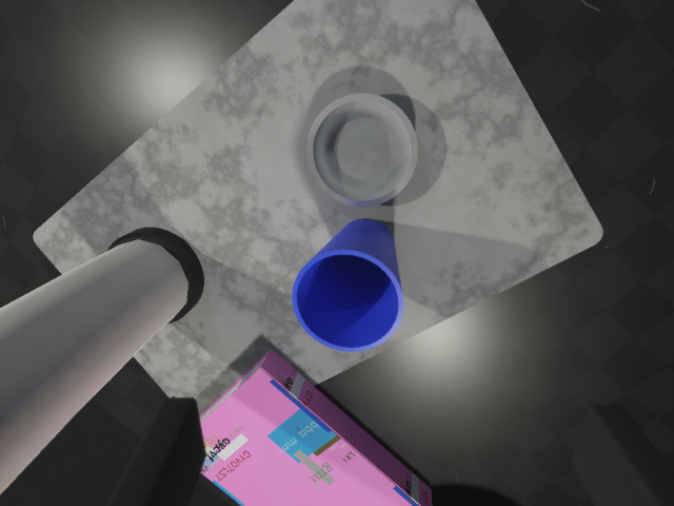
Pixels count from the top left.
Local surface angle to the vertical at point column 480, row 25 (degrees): 90
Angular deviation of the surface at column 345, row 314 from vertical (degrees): 6
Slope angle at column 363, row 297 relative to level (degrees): 84
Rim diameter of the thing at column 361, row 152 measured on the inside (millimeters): 71
